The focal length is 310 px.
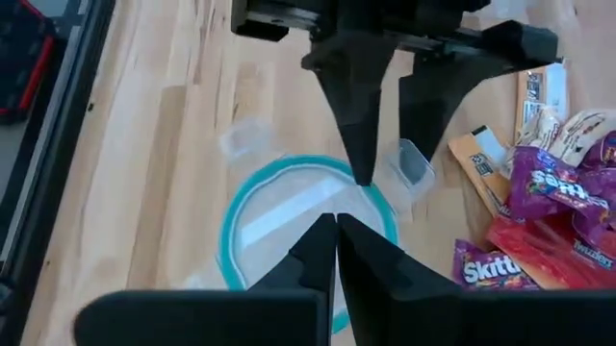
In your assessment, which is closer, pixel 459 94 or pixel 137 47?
pixel 459 94

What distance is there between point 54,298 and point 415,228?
33.3 cm

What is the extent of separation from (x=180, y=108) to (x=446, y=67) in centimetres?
27.6

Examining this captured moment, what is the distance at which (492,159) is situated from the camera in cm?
26.0

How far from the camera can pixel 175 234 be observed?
29.0 cm

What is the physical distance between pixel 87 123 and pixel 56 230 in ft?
0.401

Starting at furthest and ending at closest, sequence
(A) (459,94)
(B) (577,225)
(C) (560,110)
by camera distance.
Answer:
(C) (560,110) → (B) (577,225) → (A) (459,94)

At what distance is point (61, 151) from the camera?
335 mm

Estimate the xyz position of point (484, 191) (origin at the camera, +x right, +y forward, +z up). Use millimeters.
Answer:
(143, 254, -13)

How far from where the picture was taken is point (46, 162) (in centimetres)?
32.7

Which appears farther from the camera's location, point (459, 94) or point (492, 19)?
point (492, 19)

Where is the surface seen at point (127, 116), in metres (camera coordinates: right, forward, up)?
(-0.205, 0.347, 0.066)

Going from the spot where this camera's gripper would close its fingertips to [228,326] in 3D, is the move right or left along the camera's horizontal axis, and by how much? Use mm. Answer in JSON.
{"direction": "left", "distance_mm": 19}

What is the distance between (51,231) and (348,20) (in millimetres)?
353

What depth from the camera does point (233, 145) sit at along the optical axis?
314 mm

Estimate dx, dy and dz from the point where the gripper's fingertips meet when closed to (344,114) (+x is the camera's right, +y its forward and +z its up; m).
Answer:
(0.008, 0.055, 0.051)

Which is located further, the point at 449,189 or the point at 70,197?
the point at 70,197

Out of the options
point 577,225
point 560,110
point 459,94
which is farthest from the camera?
point 560,110

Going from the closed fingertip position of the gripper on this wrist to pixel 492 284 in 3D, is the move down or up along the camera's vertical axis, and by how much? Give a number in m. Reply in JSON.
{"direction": "down", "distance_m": 0.060}

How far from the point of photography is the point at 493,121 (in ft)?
0.913

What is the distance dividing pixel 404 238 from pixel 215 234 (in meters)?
0.168

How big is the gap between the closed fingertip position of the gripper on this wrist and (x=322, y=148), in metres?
0.194

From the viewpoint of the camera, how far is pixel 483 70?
16.8 centimetres

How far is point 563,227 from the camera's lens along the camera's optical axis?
0.730 ft

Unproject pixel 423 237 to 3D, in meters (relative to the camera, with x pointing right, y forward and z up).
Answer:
(0.093, 0.257, -0.052)

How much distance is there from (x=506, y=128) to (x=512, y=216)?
87 mm

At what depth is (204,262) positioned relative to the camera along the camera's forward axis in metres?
0.277
